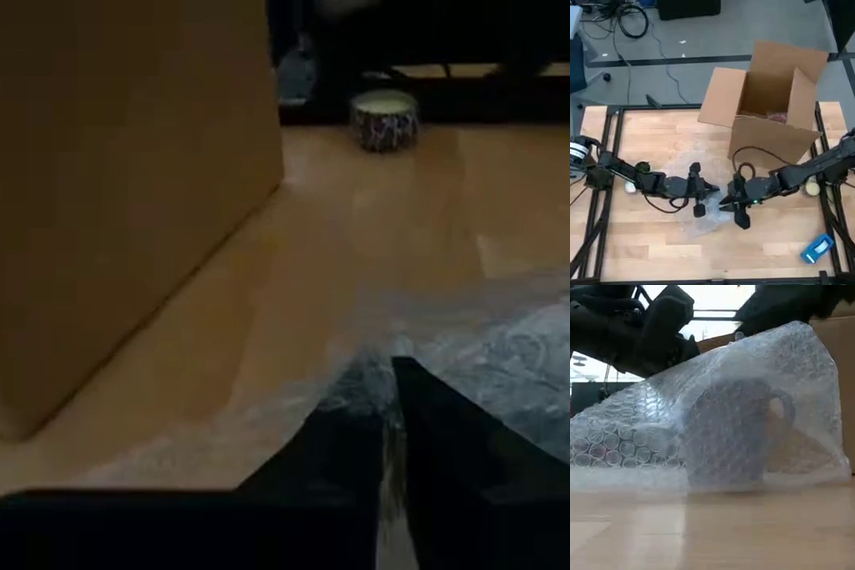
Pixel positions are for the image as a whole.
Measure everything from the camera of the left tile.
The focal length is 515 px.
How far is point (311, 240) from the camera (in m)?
0.35
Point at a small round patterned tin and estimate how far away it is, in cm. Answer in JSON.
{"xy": [382, 117], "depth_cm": 43.4}
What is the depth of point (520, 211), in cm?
36.5
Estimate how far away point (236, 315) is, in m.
0.30
